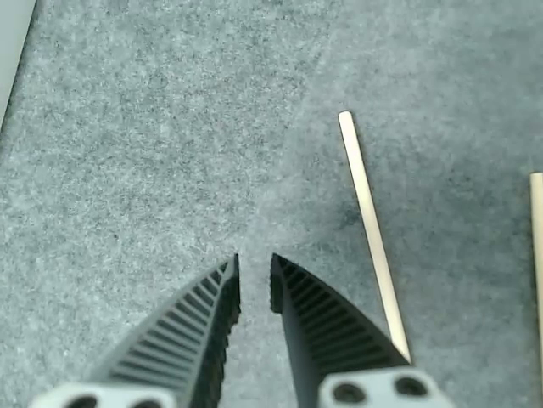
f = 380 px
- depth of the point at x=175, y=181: 18.7 centimetres
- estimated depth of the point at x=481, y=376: 16.2 centimetres
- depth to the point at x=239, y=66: 18.2 centimetres
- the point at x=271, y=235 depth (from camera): 17.8 centimetres
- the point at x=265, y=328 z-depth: 17.8 centimetres
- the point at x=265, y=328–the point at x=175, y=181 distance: 8.2 centimetres
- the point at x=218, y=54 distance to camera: 18.4 centimetres
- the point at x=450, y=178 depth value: 16.5 centimetres
